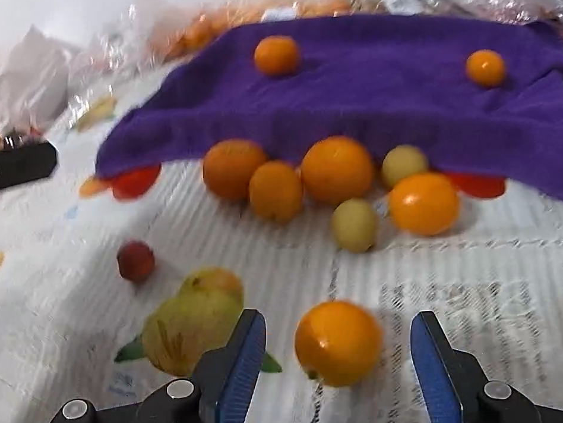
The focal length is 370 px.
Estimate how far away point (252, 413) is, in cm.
13.6
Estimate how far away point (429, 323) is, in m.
0.10
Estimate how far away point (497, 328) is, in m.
0.15
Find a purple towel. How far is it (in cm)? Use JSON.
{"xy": [377, 80], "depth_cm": 30.1}
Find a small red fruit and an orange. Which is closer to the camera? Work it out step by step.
Small red fruit: at (136, 260), depth: about 18.2 cm
Orange: at (337, 342), depth: about 11.2 cm
Depths: 11.2 < 18.2
Answer: orange
